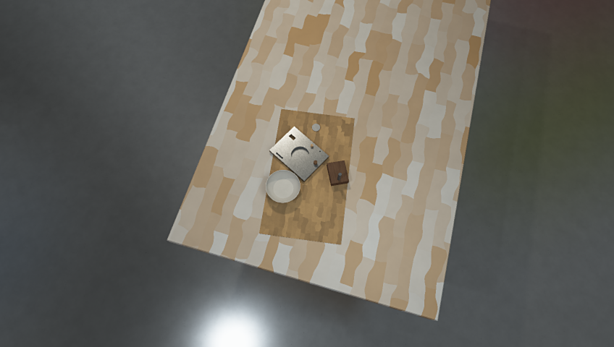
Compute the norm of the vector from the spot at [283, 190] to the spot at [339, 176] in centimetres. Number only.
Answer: 16
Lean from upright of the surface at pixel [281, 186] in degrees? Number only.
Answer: 90
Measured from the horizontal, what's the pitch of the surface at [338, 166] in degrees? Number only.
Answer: 0
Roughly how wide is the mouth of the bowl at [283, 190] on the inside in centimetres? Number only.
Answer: 9
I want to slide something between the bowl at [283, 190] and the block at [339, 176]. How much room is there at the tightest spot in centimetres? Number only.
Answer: 8
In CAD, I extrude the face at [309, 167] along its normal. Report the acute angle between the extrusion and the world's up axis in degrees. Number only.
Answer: 1
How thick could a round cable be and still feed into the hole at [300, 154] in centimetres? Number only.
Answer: 5
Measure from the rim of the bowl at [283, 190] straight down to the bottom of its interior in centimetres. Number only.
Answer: 2
